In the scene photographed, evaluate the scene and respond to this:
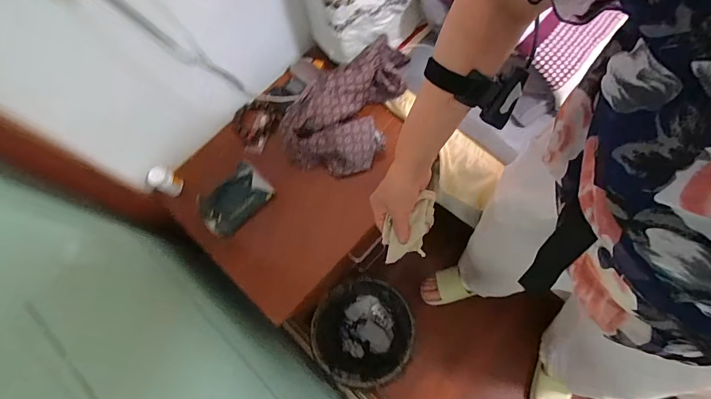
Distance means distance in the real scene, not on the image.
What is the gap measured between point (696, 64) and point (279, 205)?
847mm

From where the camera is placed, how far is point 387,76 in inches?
32.86

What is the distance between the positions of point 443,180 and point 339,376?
1.649ft

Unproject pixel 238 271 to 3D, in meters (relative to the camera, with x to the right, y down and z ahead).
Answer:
(-0.288, 0.178, 0.964)

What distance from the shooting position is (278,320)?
972mm

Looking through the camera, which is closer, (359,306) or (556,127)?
(556,127)

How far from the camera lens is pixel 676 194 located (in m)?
0.193

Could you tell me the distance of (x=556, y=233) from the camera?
1.257 ft

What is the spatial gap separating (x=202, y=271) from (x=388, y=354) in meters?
0.593

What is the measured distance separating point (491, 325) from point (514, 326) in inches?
2.40

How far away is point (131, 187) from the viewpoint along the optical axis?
769mm

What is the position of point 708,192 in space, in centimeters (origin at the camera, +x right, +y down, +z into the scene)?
(17.0, -0.3, 18.2)

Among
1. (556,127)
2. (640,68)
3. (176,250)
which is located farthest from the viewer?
(176,250)

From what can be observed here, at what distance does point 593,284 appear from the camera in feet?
1.237

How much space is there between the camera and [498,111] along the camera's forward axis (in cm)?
44.4

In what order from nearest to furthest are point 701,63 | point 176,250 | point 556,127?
1. point 701,63
2. point 556,127
3. point 176,250

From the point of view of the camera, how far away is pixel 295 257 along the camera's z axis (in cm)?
98.7

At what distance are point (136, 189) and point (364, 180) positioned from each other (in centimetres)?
47.7

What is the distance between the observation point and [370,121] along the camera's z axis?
821 millimetres

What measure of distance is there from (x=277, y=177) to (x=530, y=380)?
2.785 feet

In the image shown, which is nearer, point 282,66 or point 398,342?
point 282,66

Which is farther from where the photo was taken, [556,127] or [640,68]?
[556,127]

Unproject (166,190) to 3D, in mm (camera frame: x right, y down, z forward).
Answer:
(-390, -18, 819)
